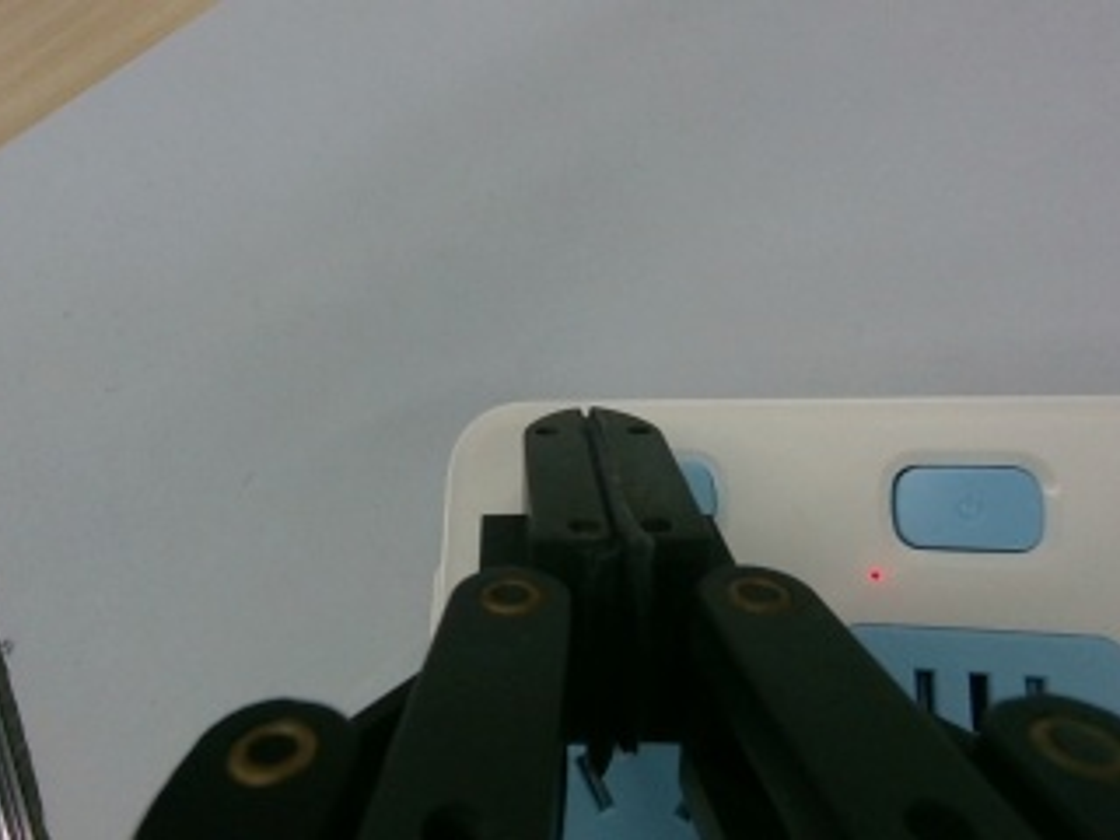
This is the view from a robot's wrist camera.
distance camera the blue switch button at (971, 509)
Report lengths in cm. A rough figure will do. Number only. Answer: 10
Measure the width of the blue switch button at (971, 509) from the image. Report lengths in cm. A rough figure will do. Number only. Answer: 1
